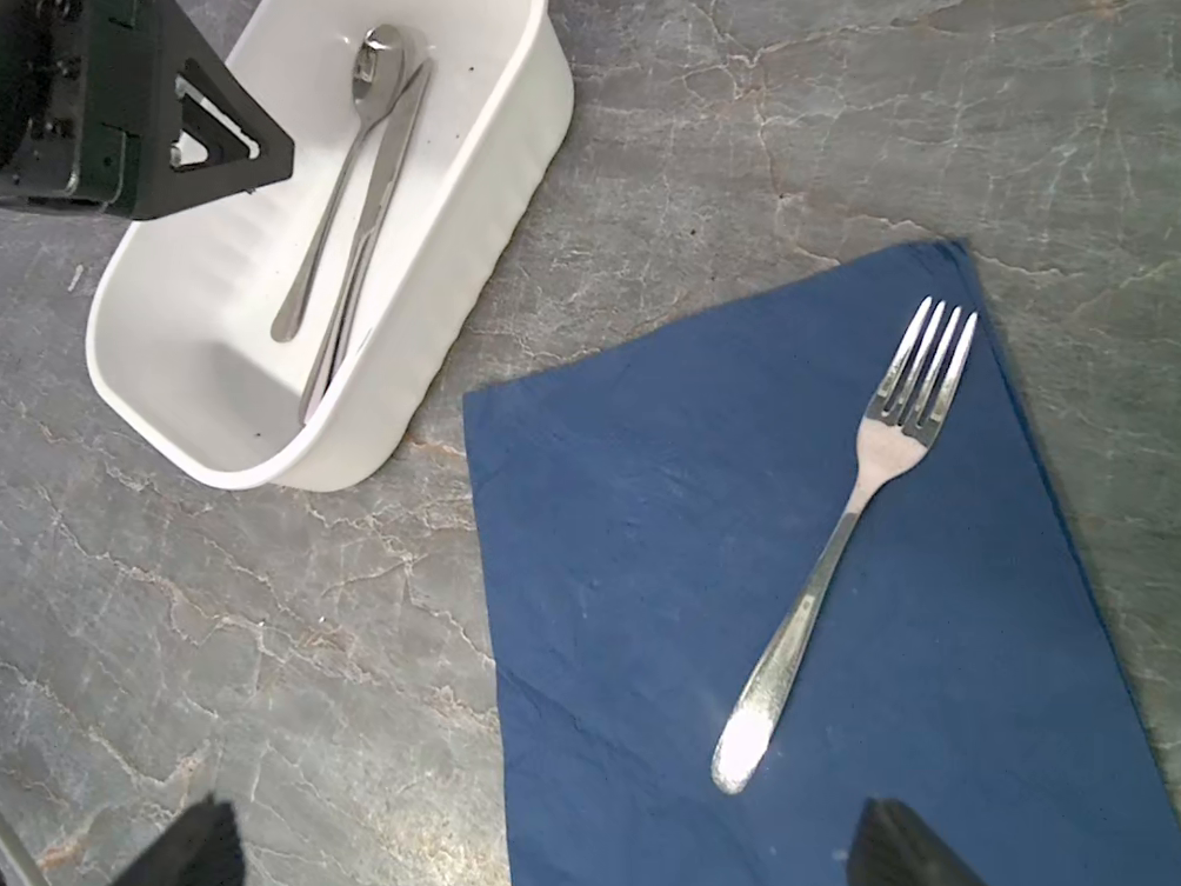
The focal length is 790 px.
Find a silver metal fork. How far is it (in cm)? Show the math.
Location: (842, 534)
Edges: (720, 787), (958, 309)
Span in the image = √((958 − 720)² + (787 − 309)²) = 534 px
True span ≈ 17.1 cm
Depth = focal length × true span / span in the image = 790 × 17.1 / 534 = 25.3 cm
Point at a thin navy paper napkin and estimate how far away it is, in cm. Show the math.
Location: (648, 670)
Edges: (492, 655), (1093, 594)
Span in the image = √((1093 − 492)² + (655 − 594)²) = 604 px
True span ≈ 19.8 cm
Depth = focal length × true span / span in the image = 790 × 19.8 / 604 = 25.9 cm
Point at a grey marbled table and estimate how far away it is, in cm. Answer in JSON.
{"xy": [989, 22], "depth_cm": 30.2}
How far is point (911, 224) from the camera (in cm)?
29.1
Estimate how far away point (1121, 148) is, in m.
0.27
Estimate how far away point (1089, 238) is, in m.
0.27
